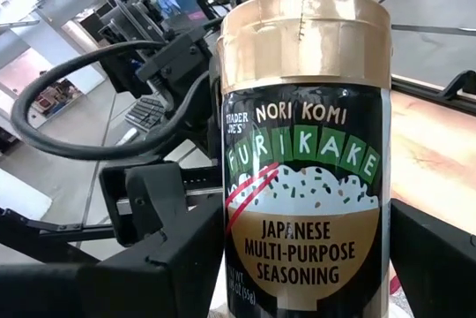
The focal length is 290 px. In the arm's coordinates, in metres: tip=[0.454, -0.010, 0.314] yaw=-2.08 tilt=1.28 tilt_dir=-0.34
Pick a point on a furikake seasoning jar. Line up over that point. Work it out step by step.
Furikake seasoning jar: pixel (304, 168)
Spot straight below the gripper: (307, 209)
Offset right in the picture ≈ 0.014 m
Offset up in the picture ≈ -0.014 m (measured parallel to the ground, though from here the point appears above the landing spot)
Picture right, in the arm's axes = (cos(yaw), sin(yaw)) = (cos(-2.08), sin(-2.08)) = (-0.487, -0.873)
Picture up, in the arm's axes = (-sin(yaw), cos(yaw)) = (0.873, -0.487)
Move = offset right · picture right + offset up · picture up = 0.014 · (-0.487, -0.873) + (-0.014) · (0.873, -0.487) = (-0.019, -0.005) m
Target = tip + move = (0.454, -0.010) + (-0.019, -0.005) = (0.435, -0.015) m
Distance to move = √((-0.019)² + (-0.005)²) = 0.01965 m
Lined up already (within 0.02 m)? 0.01965 < 0.02, so yes
